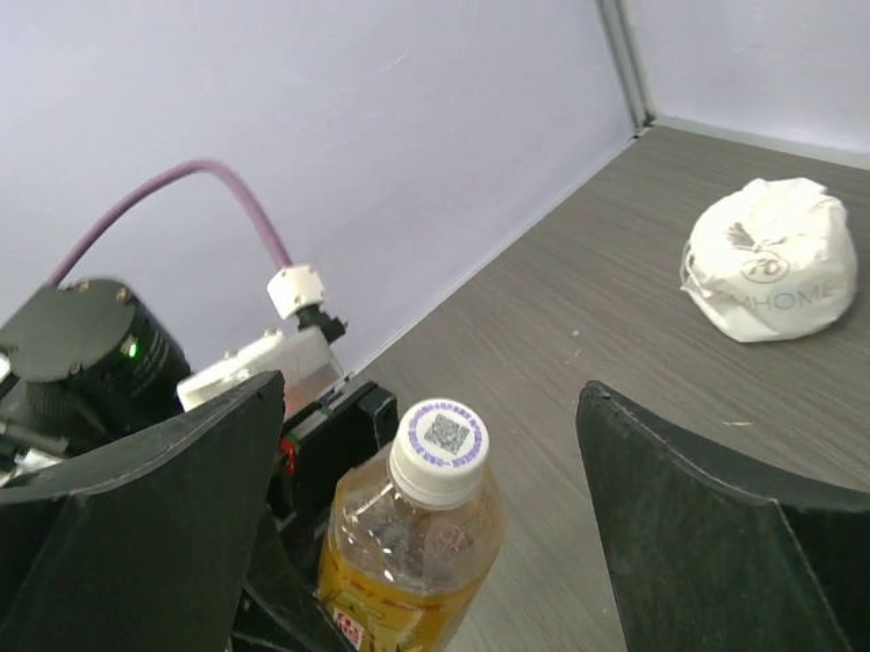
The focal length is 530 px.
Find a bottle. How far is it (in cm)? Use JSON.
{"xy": [412, 542], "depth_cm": 18.3}
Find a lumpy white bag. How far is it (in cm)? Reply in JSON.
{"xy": [768, 270], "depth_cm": 44.9}
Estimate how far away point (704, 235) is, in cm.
50.5
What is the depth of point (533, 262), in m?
0.755
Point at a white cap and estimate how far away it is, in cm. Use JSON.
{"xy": [439, 451], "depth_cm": 17.4}
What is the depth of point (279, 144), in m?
0.672
